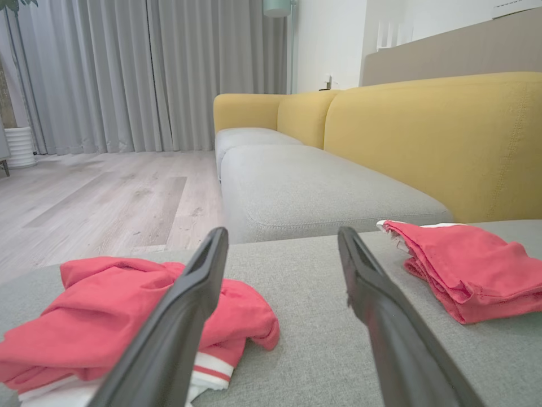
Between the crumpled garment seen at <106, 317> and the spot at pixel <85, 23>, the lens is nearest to the crumpled garment seen at <106, 317>.
